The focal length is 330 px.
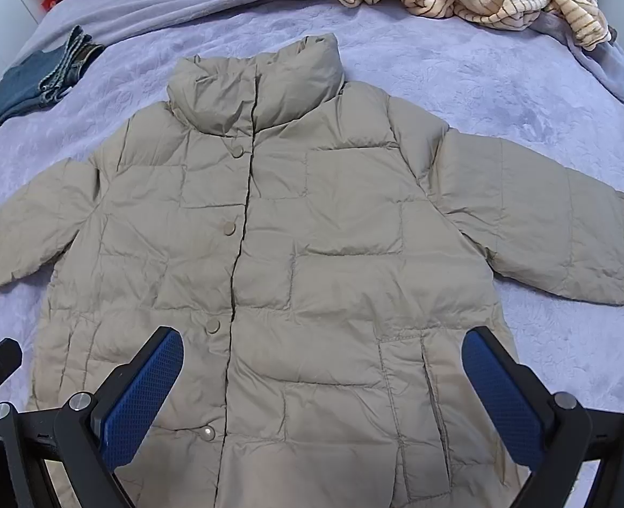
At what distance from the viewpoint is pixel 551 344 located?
0.879ft

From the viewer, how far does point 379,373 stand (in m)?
0.26

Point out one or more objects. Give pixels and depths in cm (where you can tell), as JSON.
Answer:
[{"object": "jeans", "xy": [40, 83]}, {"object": "bed", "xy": [571, 127], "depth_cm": 34.2}, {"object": "jacket", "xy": [330, 273], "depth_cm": 29.5}]

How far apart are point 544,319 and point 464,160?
19.0 centimetres

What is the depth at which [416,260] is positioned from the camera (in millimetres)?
283

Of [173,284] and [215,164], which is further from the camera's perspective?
[215,164]

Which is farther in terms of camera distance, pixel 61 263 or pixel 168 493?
pixel 61 263

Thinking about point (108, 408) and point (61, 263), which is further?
point (61, 263)

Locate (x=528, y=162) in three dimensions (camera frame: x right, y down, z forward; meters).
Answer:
(0.249, -0.103, 0.311)

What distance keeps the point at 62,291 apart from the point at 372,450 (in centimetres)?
39.7

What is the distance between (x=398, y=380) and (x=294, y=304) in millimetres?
113

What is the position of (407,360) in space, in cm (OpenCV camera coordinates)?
(8.1, 9.1, 26.3)

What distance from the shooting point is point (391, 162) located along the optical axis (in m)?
0.33

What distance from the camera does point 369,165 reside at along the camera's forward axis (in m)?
0.33

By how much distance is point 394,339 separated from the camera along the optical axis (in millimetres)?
270

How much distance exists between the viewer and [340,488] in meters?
0.22

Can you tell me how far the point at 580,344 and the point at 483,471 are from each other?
0.18m

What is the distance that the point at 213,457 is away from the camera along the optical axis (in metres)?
0.24
